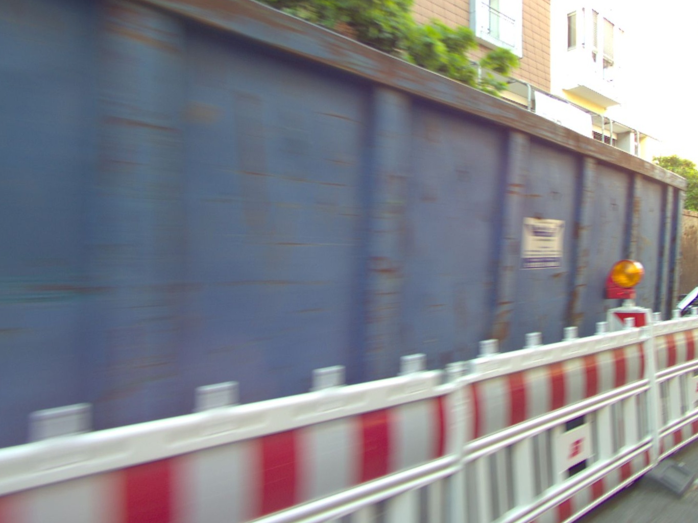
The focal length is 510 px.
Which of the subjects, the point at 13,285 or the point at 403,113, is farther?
the point at 403,113

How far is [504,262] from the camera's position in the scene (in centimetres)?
273

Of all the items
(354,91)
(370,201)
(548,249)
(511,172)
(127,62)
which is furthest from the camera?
(548,249)

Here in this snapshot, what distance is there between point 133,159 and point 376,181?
33.8 inches

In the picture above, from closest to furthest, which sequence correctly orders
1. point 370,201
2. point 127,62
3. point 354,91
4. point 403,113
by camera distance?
point 127,62 → point 354,91 → point 370,201 → point 403,113

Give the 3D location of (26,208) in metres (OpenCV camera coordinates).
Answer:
(-0.80, -0.13, 1.32)

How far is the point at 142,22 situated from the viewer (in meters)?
1.31

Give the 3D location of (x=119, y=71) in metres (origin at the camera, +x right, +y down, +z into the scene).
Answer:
(-0.58, -0.46, 1.32)

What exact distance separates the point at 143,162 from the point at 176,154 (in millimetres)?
124

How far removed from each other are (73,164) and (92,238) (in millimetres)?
191

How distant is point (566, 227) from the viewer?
10.8 feet

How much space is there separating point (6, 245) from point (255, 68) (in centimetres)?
78

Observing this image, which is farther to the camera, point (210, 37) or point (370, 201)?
point (370, 201)

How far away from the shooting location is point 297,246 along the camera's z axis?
1731 mm

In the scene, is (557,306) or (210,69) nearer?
(210,69)

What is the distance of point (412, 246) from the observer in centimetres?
225

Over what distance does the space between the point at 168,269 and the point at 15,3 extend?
2.31ft

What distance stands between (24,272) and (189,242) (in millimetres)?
396

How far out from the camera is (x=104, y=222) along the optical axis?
136cm

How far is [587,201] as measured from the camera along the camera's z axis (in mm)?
3383

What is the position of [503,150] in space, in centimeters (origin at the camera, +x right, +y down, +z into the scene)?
(83, -57, 268)

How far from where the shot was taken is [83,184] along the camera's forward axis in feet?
4.63

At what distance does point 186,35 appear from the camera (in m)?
1.30
